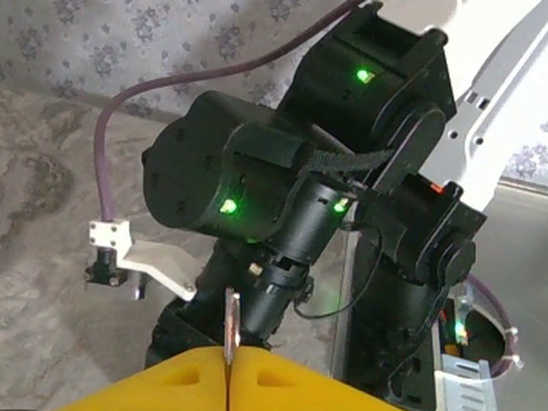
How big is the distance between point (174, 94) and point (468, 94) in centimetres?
48.5

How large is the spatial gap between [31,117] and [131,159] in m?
0.150

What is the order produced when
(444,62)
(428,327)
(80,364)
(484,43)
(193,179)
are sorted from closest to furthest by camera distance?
1. (193,179)
2. (444,62)
3. (484,43)
4. (80,364)
5. (428,327)

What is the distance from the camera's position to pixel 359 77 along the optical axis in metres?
0.324

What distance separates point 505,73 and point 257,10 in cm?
39.9

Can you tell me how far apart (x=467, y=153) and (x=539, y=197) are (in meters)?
0.392

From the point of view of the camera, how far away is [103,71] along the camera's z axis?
83.1 cm

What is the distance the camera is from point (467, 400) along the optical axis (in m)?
0.498

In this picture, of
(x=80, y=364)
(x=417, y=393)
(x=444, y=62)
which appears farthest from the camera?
(x=417, y=393)

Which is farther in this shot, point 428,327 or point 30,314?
point 428,327

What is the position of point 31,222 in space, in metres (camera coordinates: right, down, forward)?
(-0.233, 0.017, 0.564)

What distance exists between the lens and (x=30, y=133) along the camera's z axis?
27.09 inches

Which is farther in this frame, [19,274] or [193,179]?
[19,274]

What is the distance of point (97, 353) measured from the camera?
460mm

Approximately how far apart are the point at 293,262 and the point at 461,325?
275 millimetres

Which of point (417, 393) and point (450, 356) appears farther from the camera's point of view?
point (450, 356)

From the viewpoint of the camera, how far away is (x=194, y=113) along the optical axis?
0.972 feet

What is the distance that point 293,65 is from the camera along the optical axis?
0.777 meters

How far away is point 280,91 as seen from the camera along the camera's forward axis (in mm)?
801

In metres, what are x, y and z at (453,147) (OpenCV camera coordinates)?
(0.127, -0.042, 0.442)

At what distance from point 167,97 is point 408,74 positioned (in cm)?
57.1

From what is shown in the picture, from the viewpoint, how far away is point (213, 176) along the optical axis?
11.02 inches

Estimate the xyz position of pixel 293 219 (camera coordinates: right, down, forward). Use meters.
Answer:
(0.010, 0.007, 0.336)
